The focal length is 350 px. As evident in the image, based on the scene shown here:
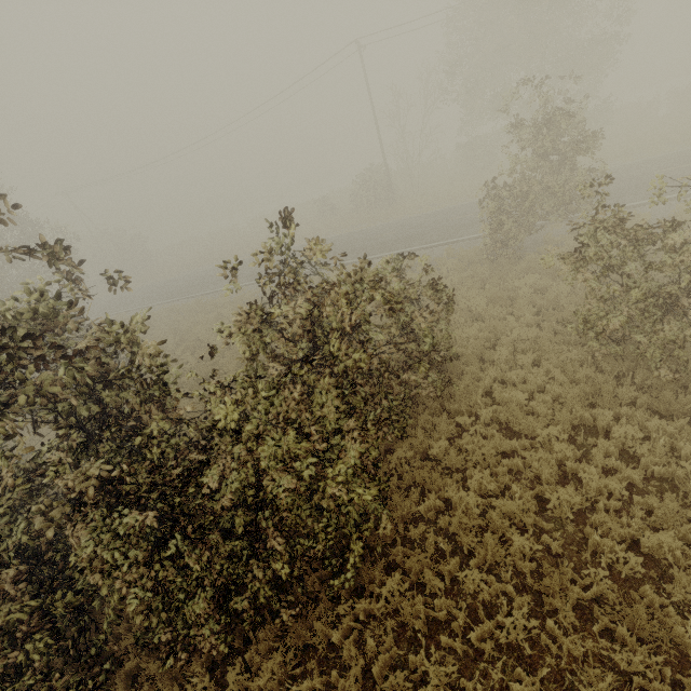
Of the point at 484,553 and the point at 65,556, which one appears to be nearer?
the point at 484,553

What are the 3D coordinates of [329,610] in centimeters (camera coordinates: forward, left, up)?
(622, 28, -477)

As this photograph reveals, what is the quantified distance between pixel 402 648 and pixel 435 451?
11.4 feet

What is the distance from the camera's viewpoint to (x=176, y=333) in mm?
21047

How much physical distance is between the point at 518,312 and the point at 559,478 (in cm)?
593

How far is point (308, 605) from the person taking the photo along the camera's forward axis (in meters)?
6.41

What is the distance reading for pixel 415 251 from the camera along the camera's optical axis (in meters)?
19.7

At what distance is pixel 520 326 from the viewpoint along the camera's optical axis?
10867mm

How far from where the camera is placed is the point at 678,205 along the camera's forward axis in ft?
43.2

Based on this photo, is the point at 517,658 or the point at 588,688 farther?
the point at 517,658

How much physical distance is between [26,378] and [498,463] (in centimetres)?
855

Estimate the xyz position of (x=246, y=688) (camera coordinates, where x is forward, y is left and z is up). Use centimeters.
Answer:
(567, 162, -563)

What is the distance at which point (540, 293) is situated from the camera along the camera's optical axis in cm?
1240

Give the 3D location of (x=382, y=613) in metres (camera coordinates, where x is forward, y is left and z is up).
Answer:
(5.92, -0.64, -4.60)

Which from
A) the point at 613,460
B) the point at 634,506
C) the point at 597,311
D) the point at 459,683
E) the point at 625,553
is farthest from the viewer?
the point at 597,311

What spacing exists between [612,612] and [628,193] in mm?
18310

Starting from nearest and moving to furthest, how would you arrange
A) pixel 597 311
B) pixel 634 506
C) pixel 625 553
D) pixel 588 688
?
pixel 588 688 < pixel 625 553 < pixel 634 506 < pixel 597 311

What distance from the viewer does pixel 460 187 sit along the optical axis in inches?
1062

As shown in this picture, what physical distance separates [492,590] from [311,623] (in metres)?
3.11

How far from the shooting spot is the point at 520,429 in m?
8.04

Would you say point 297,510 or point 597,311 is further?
point 597,311
